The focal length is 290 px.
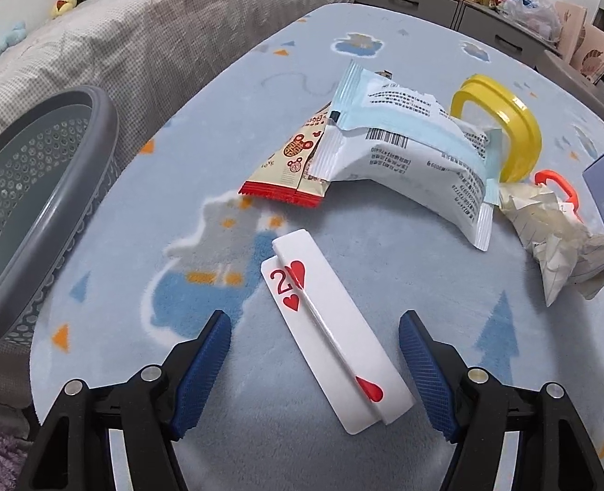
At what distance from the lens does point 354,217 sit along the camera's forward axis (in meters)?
0.15

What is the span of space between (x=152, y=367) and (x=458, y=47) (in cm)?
50.4

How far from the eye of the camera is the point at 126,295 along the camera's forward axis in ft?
0.40

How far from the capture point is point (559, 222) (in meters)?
0.12

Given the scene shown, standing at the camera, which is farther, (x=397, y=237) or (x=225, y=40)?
(x=225, y=40)

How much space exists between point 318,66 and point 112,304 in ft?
0.82

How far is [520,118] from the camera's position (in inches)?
4.45

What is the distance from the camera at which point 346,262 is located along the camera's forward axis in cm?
13.5

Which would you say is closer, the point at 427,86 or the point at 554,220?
the point at 554,220

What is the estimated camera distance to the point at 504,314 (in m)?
0.12

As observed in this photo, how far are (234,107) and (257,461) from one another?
0.22 meters

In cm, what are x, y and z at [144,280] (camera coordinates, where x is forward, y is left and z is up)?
(12.7, 7.8, -1.7)

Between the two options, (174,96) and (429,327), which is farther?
(174,96)

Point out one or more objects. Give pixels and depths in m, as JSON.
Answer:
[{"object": "folded white playing card", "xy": [336, 342], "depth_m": 0.102}]

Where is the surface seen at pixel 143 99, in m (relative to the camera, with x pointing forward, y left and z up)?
(0.411, 0.285, 0.260)

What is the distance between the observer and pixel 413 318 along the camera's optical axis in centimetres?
10.6

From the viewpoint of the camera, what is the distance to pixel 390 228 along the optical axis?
145 mm

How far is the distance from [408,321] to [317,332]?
0.124 ft
